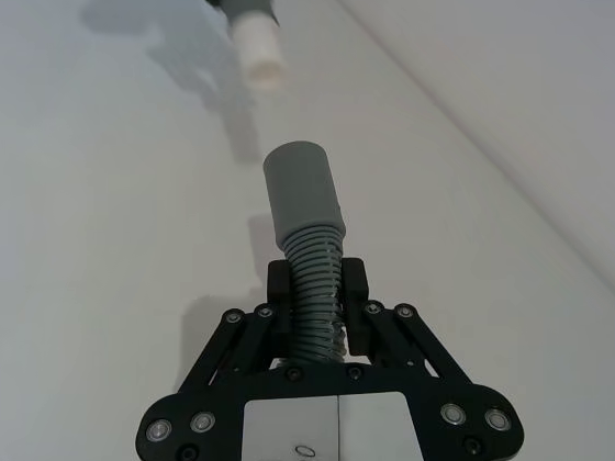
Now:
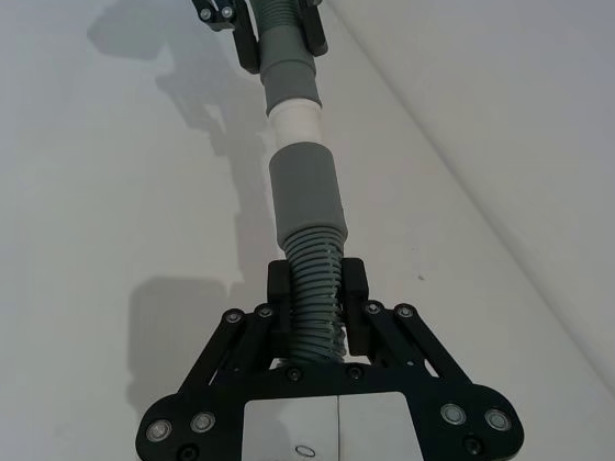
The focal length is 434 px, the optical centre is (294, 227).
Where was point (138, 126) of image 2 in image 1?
[70, 52]
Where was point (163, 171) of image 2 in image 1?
[100, 91]
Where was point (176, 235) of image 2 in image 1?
[120, 147]
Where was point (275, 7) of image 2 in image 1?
out of view
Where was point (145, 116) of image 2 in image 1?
[76, 43]
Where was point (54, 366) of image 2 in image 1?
[11, 269]
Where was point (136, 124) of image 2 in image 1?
[68, 51]
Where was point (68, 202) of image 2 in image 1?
[6, 127]
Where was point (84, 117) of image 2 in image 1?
[12, 49]
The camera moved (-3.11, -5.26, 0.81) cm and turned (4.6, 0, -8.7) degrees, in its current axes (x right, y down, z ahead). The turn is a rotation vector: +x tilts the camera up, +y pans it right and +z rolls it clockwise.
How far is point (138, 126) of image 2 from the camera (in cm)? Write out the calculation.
Same point in image 1: (70, 52)
Lens distortion: small
With the camera's turn undone = (70, 52) rotated by (-4.6, 0, 8.7) degrees = (103, 61)
Disparity in y = 61 - 126 = -65 px
Pixels from centre = 61 - 227 = -166 px
Depth = (focal length * move down - pixels from centre * move ahead) / disparity = (434 * (-5.26) - (-166) * 0.81) / (-65) = (-2282.84 - (-134.46)) / (-65) = -2148.38 / (-65) = 33.1 cm
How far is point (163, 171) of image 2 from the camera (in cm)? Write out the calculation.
Same point in image 1: (100, 91)
Lens distortion: small
With the camera's turn undone = (100, 91) rotated by (-4.6, 0, 8.7) degrees = (124, 101)
Disparity in y = 101 - 171 = -70 px
Pixels from centre = 101 - 227 = -126 px
Depth = (focal length * move down - pixels from centre * move ahead) / disparity = (434 * (-5.26) - (-126) * 0.81) / (-70) = (-2282.84 - (-102.06)) / (-70) = -2180.78 / (-70) = 31.2 cm
